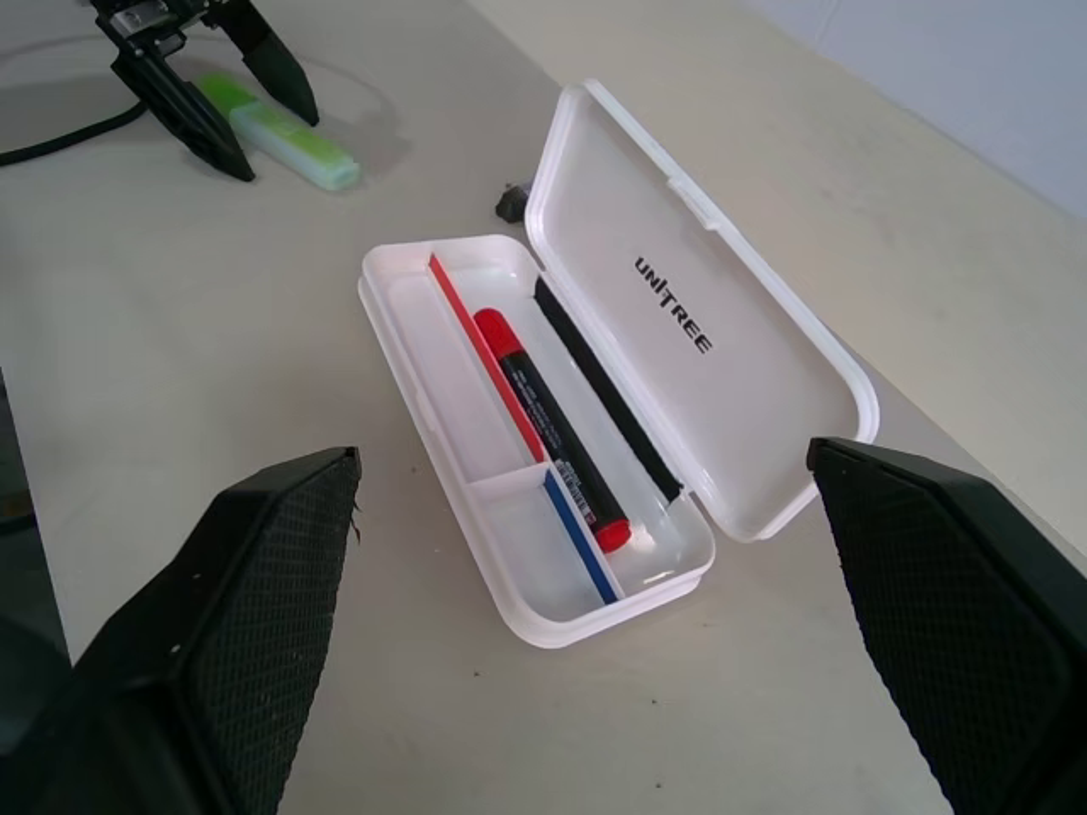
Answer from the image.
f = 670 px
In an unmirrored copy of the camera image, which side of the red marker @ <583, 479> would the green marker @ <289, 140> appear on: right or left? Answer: left
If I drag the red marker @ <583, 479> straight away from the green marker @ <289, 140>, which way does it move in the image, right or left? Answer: right
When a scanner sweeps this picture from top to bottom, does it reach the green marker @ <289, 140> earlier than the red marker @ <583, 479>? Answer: yes
